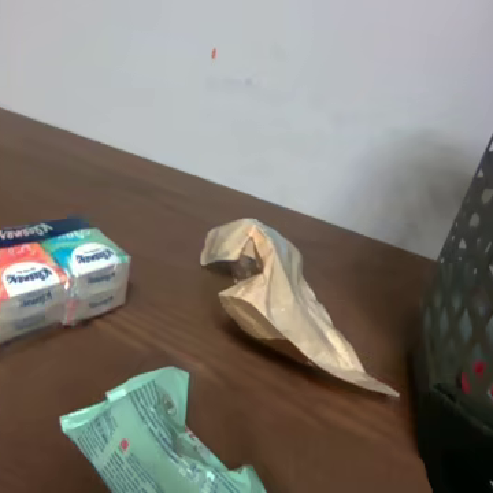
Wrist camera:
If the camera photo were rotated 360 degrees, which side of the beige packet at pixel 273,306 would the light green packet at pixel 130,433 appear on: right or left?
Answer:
left
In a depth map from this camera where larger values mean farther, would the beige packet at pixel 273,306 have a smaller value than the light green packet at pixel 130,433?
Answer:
no
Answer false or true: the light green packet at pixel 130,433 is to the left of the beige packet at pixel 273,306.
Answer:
true
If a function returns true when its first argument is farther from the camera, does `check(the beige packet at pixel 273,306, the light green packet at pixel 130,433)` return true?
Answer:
yes
